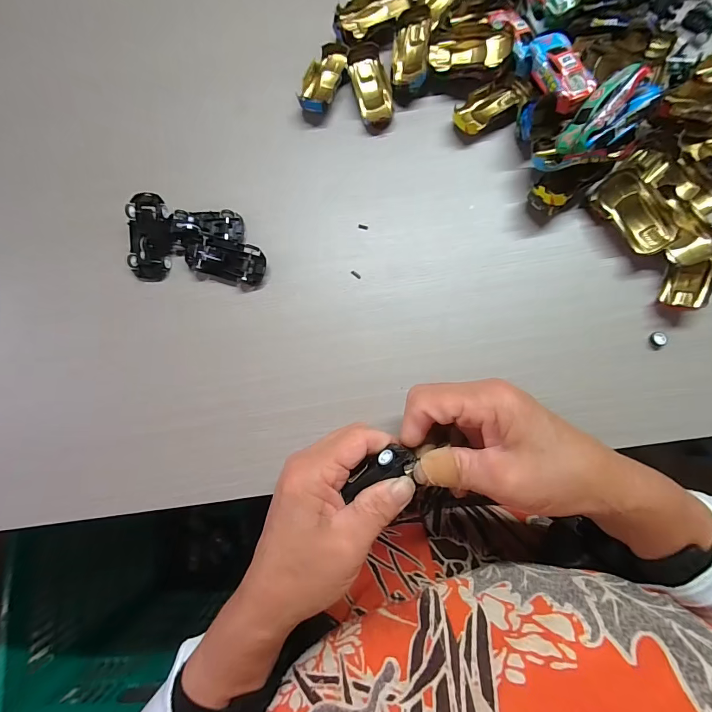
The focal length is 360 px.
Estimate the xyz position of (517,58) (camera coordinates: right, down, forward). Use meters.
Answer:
(0.127, -0.235, 0.281)

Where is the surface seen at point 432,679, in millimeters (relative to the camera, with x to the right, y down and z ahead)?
(38, 159, 175)

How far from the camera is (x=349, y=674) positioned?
0.623 ft

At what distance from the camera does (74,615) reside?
678 millimetres

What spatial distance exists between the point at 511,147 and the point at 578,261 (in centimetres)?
10.9

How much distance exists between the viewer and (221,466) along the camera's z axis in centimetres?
26.5

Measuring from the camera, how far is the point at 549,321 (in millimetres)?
271

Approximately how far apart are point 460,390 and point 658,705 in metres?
0.147

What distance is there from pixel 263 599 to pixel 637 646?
0.177 metres

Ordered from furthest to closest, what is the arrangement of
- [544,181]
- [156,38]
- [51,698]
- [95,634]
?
[156,38], [95,634], [51,698], [544,181]

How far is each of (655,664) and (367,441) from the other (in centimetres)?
16.0

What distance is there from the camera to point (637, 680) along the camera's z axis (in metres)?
0.151

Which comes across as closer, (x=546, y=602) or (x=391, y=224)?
(x=546, y=602)

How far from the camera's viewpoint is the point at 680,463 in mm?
918

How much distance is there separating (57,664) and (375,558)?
2.502ft

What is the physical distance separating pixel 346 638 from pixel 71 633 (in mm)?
783

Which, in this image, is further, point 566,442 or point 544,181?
point 544,181

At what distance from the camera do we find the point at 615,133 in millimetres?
253

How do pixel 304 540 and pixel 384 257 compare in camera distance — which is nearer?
pixel 304 540

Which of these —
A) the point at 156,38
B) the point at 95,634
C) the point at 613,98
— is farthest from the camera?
the point at 156,38

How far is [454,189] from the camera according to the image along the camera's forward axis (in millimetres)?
290

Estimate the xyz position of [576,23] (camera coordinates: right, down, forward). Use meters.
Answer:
(0.176, -0.265, 0.285)

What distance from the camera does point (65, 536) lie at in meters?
0.643
